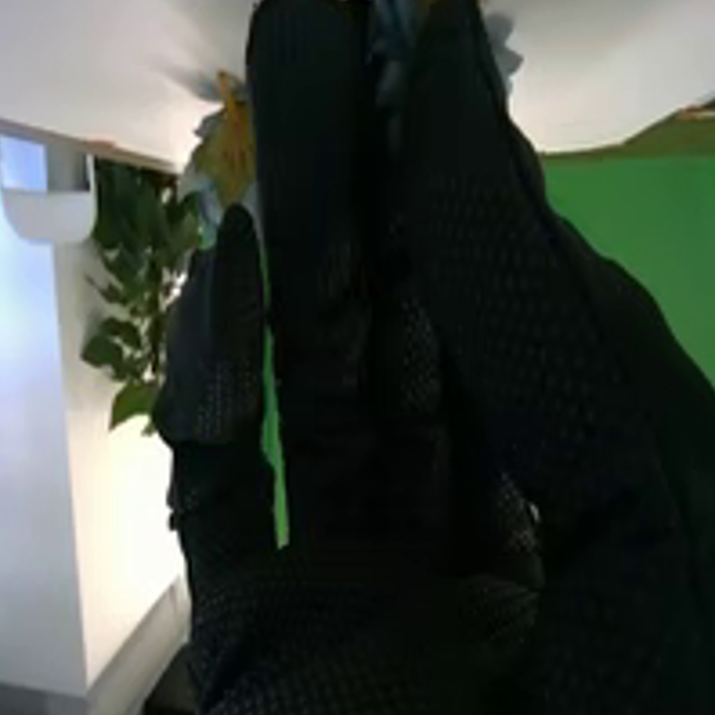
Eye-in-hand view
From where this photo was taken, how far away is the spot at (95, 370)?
2.65 meters

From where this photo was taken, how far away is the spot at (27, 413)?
2.48 meters

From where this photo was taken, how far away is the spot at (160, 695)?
3.28 meters

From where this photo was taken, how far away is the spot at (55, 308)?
2.39 meters

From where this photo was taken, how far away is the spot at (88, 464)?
2.64 meters

